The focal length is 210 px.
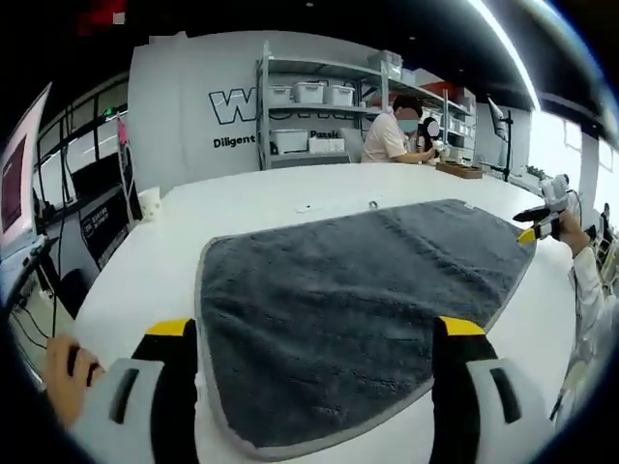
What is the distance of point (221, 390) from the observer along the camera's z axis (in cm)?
11.6

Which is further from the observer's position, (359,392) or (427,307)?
(427,307)

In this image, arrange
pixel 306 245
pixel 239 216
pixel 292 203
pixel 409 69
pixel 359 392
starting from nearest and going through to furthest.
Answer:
pixel 359 392 < pixel 306 245 < pixel 239 216 < pixel 292 203 < pixel 409 69

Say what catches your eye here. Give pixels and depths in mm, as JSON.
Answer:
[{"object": "white bench", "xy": [251, 208], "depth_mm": 488}, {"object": "grey towel", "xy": [358, 309], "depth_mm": 201}]

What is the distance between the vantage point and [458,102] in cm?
307.2

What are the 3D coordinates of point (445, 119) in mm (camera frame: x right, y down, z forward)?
(2302, -1959, 2611)

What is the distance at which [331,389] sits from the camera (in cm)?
12.4

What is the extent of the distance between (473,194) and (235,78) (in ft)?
8.913

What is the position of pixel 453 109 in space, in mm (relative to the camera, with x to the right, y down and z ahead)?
(2886, -2519, 2910)

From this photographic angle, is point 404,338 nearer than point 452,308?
Yes

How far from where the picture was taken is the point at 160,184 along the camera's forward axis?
6.273ft

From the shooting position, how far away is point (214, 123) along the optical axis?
205.0 cm

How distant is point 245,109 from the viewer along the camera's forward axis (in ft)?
7.025

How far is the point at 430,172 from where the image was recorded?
1.011m

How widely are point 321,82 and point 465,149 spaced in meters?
3.594

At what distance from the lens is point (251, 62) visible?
186.1 cm

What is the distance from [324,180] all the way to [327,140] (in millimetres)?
1793

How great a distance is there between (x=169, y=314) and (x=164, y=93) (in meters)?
2.706
